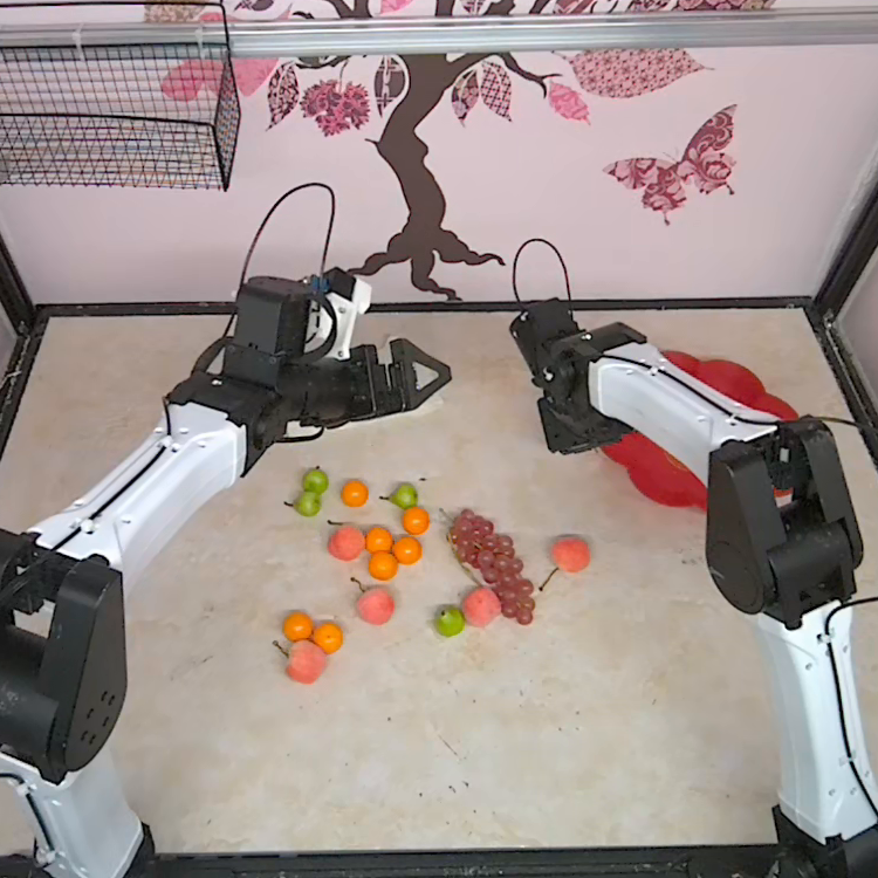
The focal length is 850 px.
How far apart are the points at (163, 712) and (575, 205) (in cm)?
81.8
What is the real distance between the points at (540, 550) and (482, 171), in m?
0.498
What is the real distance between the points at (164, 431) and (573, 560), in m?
0.522
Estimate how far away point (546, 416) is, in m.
0.966
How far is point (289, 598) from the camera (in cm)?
95.3
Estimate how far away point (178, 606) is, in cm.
94.2
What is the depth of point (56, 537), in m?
0.500
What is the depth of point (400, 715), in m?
0.873
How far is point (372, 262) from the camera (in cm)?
122.1
